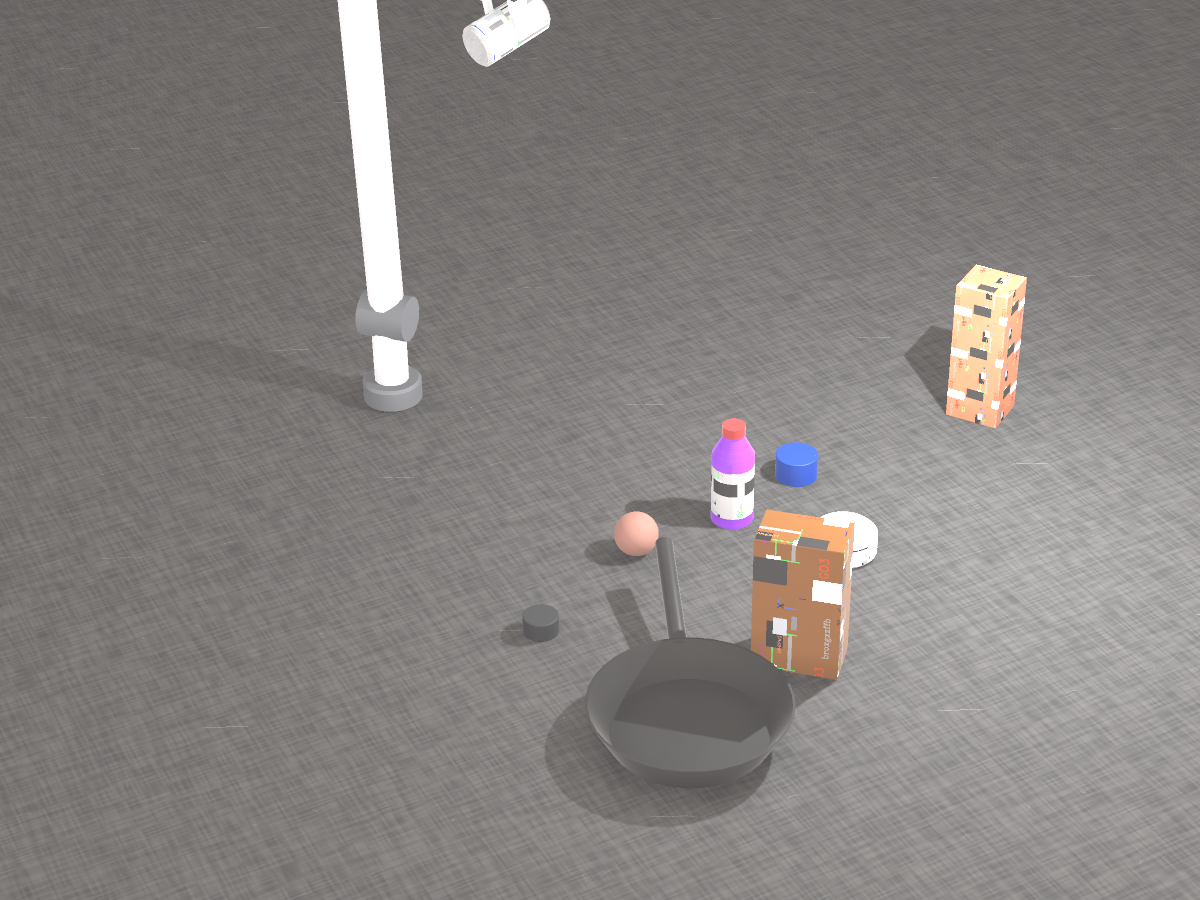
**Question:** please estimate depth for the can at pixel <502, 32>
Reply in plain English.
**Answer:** About 11.3 ft from the camera.

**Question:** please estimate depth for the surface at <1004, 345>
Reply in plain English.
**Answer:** About 10.4 ft from the camera.

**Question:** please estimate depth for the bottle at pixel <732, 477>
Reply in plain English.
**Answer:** About 9.8 ft from the camera.

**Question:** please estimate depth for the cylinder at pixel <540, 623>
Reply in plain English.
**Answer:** About 9.3 ft from the camera.

